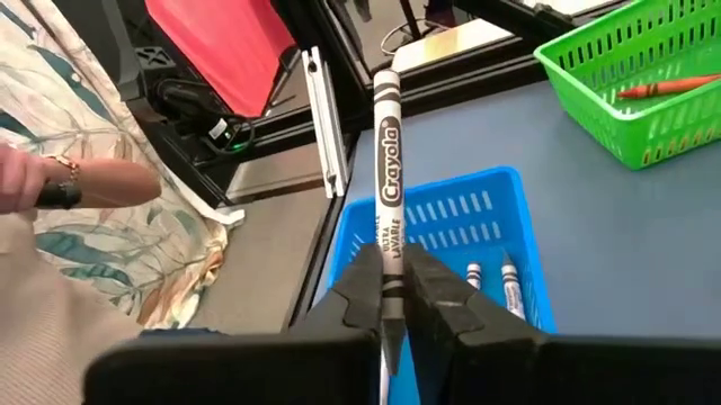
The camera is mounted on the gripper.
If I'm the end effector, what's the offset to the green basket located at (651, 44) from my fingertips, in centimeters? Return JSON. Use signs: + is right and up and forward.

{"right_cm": 20.9, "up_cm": 7.0, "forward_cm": 20.4}

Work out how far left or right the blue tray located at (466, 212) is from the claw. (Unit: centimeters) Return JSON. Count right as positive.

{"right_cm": 5.7}

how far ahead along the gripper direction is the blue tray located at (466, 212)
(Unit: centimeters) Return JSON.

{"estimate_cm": 12.2}

